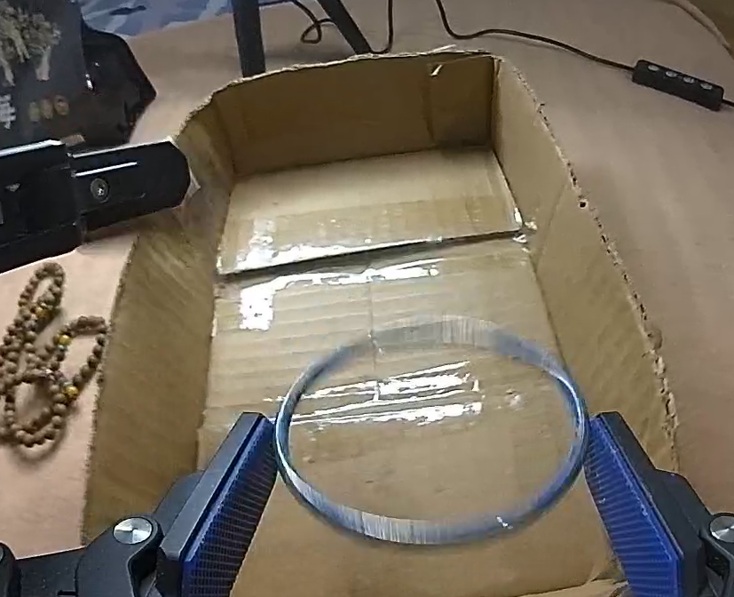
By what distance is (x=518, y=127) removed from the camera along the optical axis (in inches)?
9.78

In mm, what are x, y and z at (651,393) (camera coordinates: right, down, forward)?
(83, 29, 144)

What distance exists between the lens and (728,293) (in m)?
0.22

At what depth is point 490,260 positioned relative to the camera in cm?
25.1

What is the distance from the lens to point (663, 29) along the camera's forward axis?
0.39 metres

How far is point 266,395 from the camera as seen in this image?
0.23m

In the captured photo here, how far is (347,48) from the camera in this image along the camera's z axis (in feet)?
1.38

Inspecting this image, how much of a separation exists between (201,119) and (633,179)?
243 mm

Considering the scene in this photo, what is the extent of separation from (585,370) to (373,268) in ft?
0.36

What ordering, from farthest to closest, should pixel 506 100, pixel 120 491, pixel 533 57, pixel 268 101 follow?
pixel 533 57
pixel 268 101
pixel 506 100
pixel 120 491

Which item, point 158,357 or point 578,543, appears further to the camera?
point 158,357

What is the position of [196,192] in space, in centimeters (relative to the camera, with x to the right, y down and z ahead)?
(-8.8, -5.3, 26.8)

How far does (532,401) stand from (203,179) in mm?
197

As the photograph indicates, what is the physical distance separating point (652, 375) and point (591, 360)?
44 millimetres

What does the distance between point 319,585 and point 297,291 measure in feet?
0.44

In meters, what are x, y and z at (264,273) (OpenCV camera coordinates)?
(-0.051, -0.012, 0.267)

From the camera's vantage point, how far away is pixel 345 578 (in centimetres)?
17.5

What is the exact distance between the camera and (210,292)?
260 millimetres

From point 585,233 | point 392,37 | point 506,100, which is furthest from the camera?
point 392,37

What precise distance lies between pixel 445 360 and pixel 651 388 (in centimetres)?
9.4

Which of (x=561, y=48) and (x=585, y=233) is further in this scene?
(x=561, y=48)

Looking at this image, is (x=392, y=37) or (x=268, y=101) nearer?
(x=268, y=101)

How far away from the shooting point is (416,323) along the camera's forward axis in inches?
9.32
